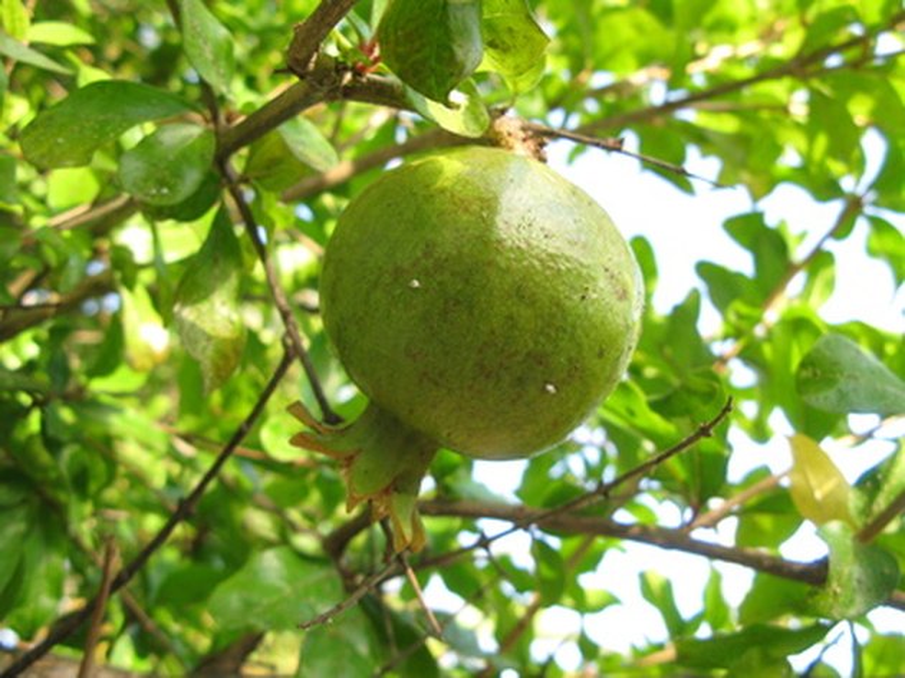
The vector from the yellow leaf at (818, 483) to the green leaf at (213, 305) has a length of 0.166 m.
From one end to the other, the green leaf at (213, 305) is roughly 0.046 m.
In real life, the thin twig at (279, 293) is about 0.071 m long.
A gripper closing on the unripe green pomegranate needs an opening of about 0.066 m.
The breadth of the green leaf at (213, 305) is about 0.016 m.
